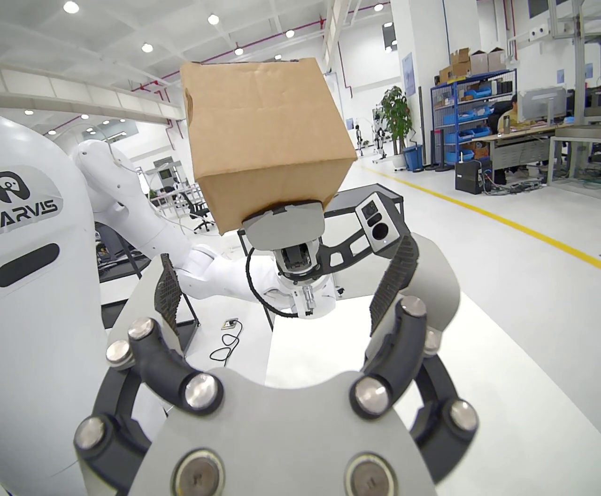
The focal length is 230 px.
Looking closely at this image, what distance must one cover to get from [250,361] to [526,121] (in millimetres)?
4352

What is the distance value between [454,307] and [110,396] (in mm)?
111

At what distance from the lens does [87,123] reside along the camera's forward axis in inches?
193.30

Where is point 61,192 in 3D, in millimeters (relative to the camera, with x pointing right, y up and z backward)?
(-268, 52, -244)

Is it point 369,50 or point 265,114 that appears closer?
point 265,114

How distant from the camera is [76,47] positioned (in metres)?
3.686

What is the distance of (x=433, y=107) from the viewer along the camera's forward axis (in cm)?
397.8

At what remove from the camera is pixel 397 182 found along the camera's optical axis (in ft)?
14.398

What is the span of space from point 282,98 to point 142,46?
22.090 feet

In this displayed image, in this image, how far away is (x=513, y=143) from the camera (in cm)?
282.8

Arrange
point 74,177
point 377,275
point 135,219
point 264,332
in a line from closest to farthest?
point 74,177, point 135,219, point 377,275, point 264,332

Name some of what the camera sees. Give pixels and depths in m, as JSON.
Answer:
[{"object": "carton", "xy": [263, 122], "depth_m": 0.111}]

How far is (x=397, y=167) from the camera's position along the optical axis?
16.979 ft

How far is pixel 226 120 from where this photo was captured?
10.9 centimetres

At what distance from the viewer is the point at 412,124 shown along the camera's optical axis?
454.8 cm

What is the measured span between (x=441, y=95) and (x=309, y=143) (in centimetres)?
518.4

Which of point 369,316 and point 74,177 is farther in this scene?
point 369,316

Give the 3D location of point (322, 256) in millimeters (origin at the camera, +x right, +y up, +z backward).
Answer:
(34, -23, -286)
